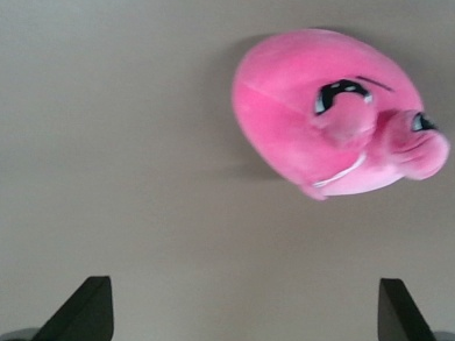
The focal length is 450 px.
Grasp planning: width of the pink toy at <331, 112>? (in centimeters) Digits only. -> 15.0
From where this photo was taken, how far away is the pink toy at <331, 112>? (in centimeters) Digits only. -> 32.8
